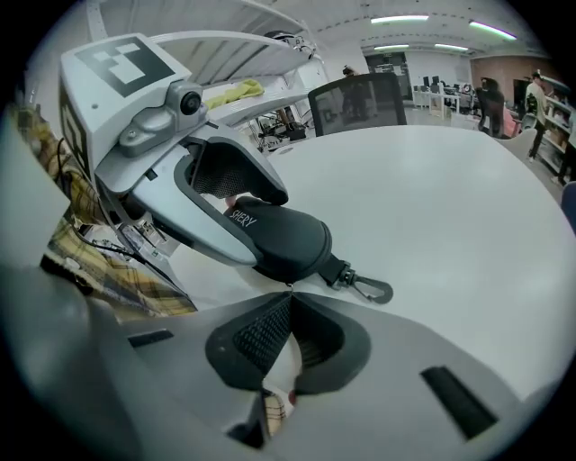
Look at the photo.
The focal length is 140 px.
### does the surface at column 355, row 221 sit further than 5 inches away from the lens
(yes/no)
yes

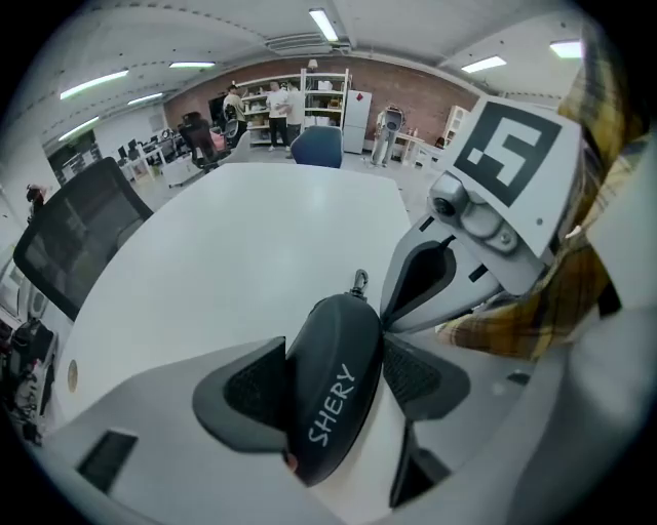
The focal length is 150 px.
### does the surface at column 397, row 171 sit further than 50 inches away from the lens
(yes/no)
yes

